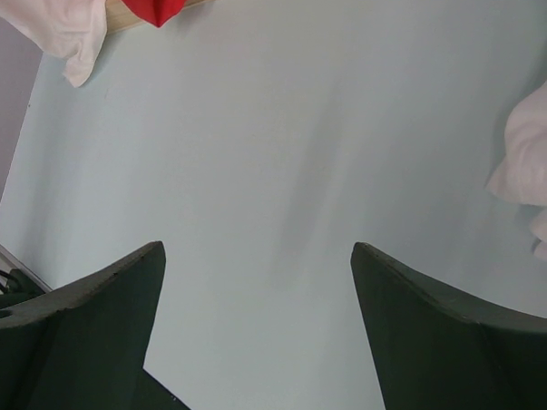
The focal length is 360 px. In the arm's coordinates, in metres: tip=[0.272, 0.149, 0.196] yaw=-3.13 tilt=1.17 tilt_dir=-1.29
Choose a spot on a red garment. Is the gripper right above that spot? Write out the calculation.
Red garment: at (154, 4)
Spot straight below the gripper: (373, 263)
Offset right in the image ≈ -0.207 m
Offset up in the image ≈ 0.297 m
Image right, in the arm's axes = (cos(yaw), sin(yaw)) = (cos(-3.13), sin(-3.13)) = (-1.000, -0.012)
Image up, in the arm's axes = (-sin(yaw), cos(yaw)) = (0.012, -1.000)
Move = offset right · image right + offset up · image up = -0.207 · (-1.000, -0.012) + 0.297 · (0.012, -1.000) = (0.211, -0.295) m
Goal = tip + move = (0.272, 0.149) + (0.211, -0.295) = (0.483, -0.146) m
Distance to move = √(0.211² + (-0.295)²) = 0.363 m
Lined up (within 0.02 m)? 0.363 ≥ 0.02, so no
